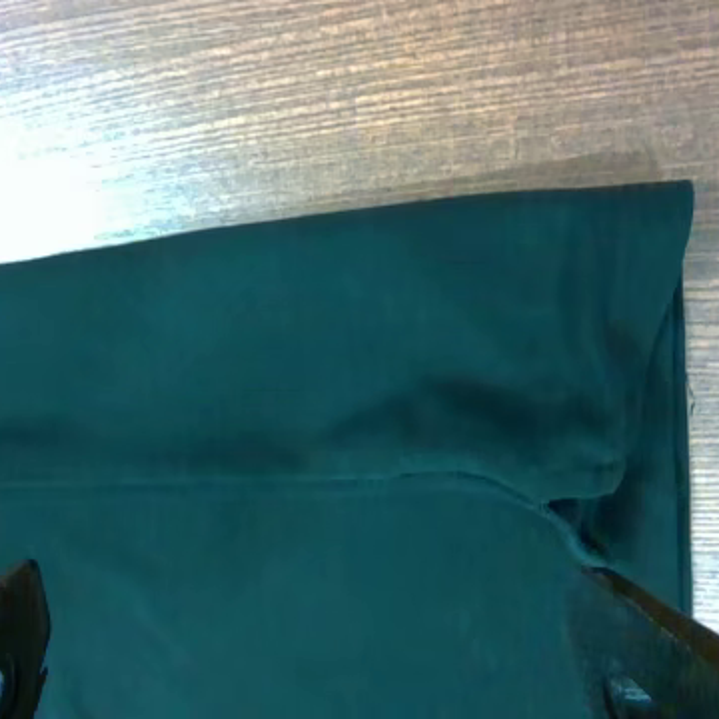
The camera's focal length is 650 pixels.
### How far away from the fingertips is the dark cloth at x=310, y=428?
I'd put it at 5.9 in.

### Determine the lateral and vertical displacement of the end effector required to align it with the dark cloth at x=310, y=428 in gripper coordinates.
Move the gripper 0.2 in left and 2.2 in down.

